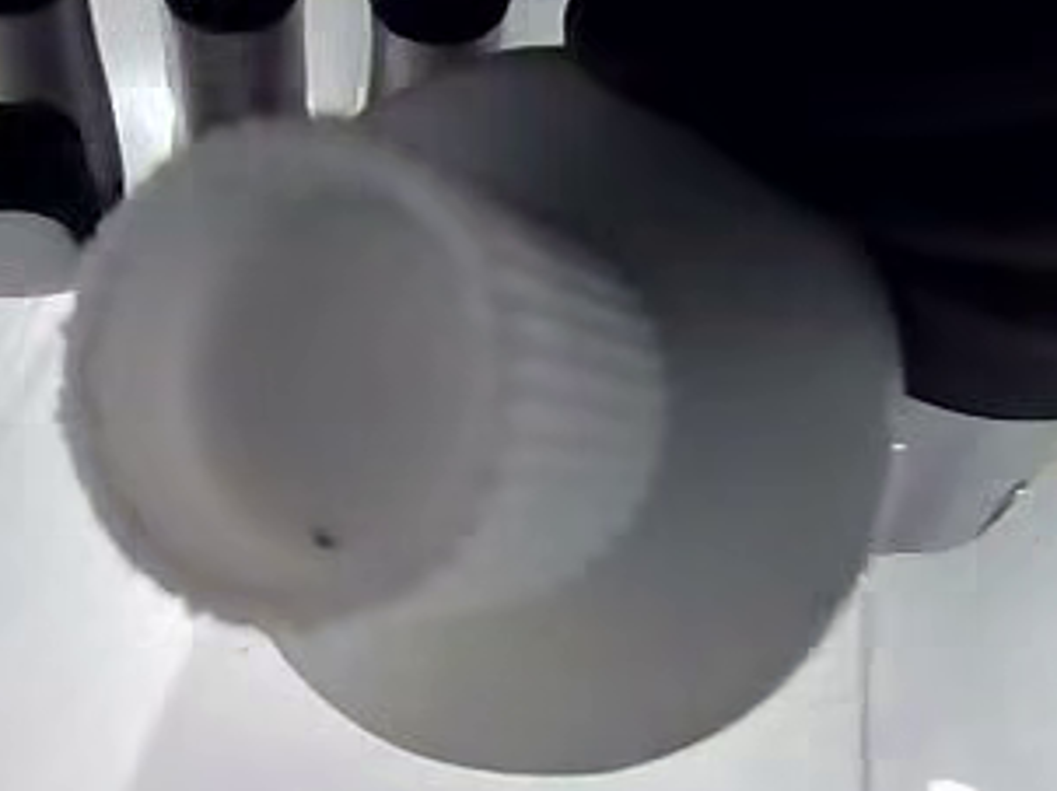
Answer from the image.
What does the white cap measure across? 5.6 centimeters
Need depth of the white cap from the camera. 6.4 centimeters
